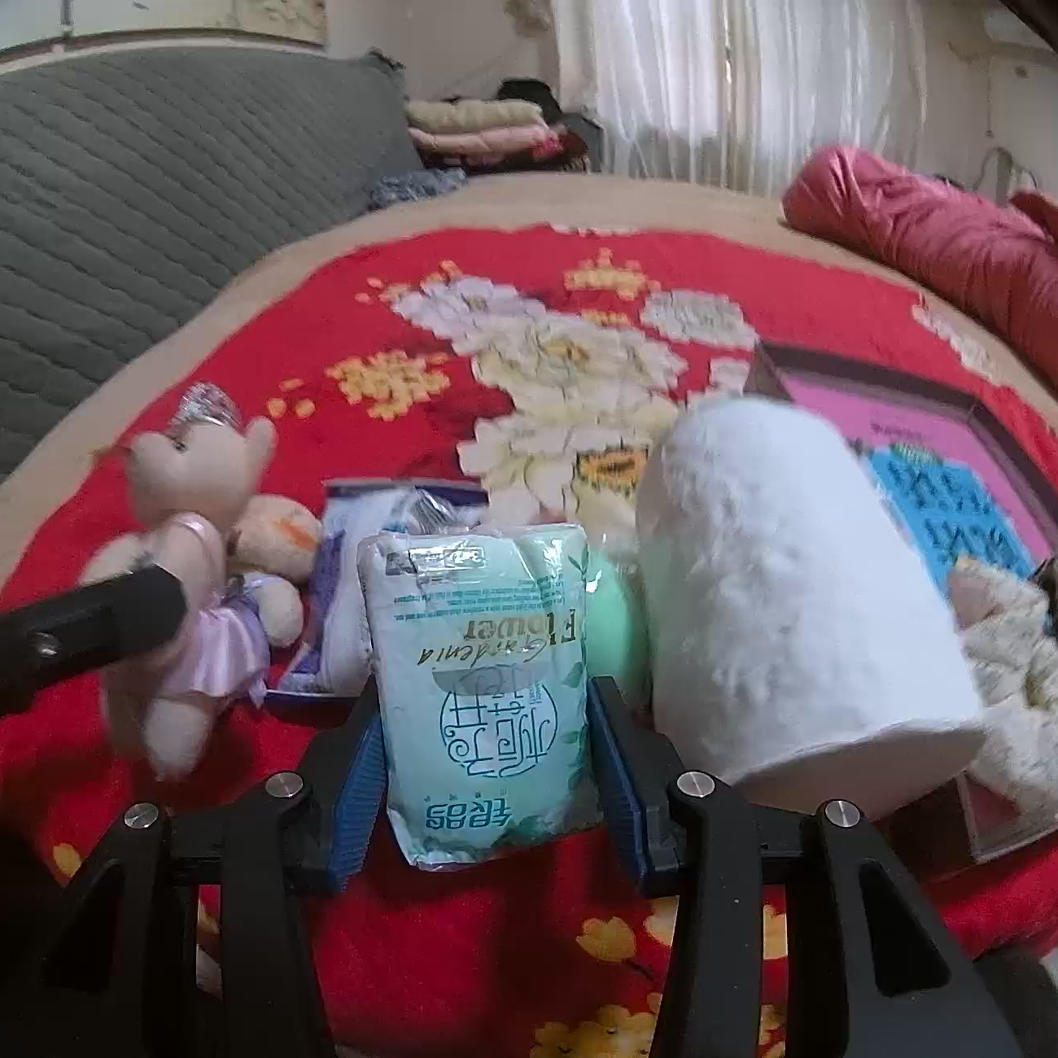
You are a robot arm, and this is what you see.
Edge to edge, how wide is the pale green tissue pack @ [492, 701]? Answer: ~4.3 centimeters
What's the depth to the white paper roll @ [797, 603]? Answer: ~9.3 centimeters
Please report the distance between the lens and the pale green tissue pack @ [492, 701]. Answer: ~10.0 centimeters
